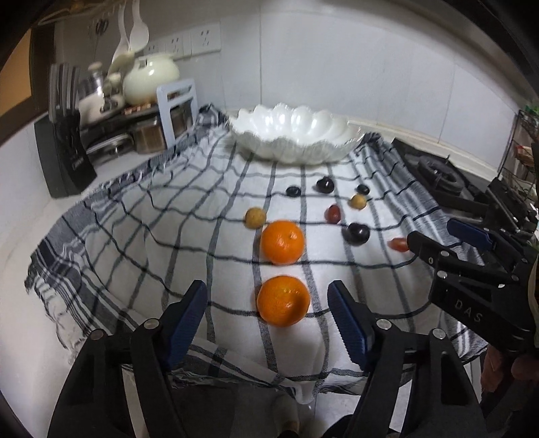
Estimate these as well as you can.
**With x increasing rightward, is the step dx from the image centre to the checked cloth at [161, 227] positive? Return JSON.**
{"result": "no"}

**Would the checked cloth at [161, 227] appear on the right or left if this photo were shown unmirrored? Return JSON.**
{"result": "left"}

